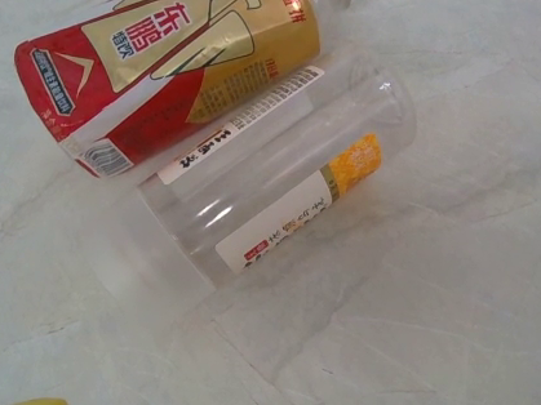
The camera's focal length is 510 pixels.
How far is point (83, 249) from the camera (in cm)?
26.5
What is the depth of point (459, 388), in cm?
21.6
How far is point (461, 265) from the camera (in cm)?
23.6
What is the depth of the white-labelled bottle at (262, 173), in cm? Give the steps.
Real span: about 15.2 cm
Edges: (112, 292), (391, 73)
Span in the image = sqrt((391 - 112)^2 + (292 - 73)^2) = 355 px
Distance from the camera = focal length * real span / span in the image = 510 * 15.2 / 355 = 21.8 cm
